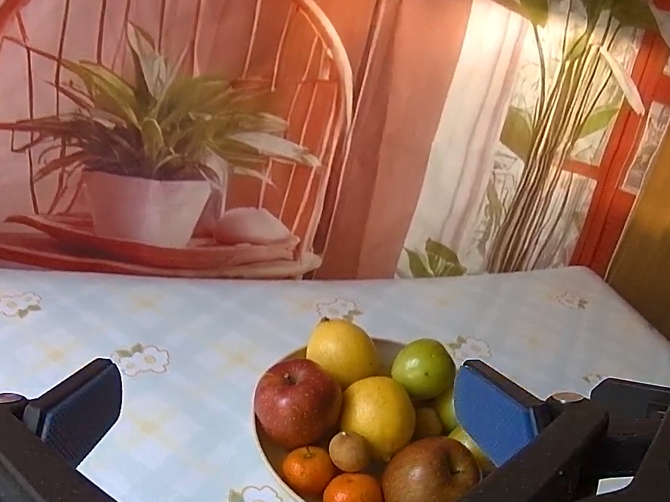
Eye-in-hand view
Does the width of the red apple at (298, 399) fall short of 12 cm? Answer yes or no.
Yes
Relative to the large yellow citrus at (378, 409), how far left/right, up/down and forward/back is the red apple at (298, 399), using the camera's directions? I need it in centimetres.
5.5 cm to the left, 1.1 cm up and 0.8 cm back
